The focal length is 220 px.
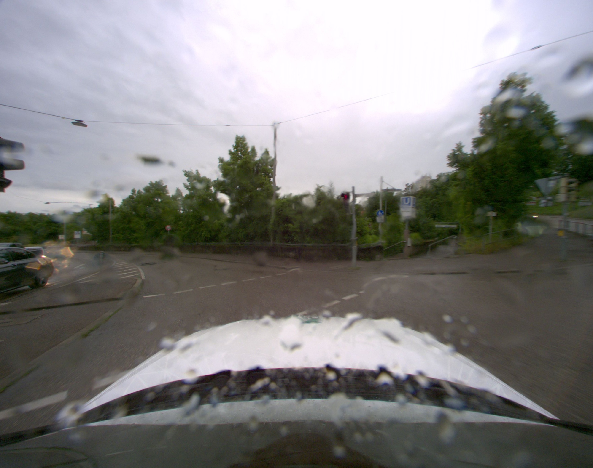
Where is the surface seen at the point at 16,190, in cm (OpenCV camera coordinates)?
(-441, -66, 345)

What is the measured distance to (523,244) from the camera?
12.3 metres

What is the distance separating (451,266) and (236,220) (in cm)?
1649

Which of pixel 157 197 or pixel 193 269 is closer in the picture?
pixel 193 269

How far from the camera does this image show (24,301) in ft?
20.5

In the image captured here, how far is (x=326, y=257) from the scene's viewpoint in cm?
1272

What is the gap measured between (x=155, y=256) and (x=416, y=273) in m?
24.1

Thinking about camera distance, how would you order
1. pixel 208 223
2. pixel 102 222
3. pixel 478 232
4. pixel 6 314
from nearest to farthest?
1. pixel 6 314
2. pixel 478 232
3. pixel 208 223
4. pixel 102 222

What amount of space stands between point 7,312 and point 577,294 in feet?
41.0

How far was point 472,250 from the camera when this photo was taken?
11.8 meters

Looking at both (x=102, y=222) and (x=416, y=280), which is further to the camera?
(x=102, y=222)

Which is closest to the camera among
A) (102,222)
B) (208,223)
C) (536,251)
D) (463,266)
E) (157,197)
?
(463,266)

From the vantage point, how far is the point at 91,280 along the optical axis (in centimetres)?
946

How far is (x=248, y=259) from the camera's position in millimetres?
14100

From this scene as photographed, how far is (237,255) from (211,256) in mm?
2463

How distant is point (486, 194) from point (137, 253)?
119ft

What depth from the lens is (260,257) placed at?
48.2ft

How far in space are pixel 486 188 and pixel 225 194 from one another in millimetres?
19029

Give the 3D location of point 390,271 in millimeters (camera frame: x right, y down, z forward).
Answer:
(3268, 1397, 8052)

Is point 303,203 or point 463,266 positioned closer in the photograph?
point 463,266

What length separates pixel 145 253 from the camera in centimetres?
2643

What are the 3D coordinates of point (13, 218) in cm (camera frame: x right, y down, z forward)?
(-8194, -398, 6324)

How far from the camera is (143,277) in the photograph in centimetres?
949
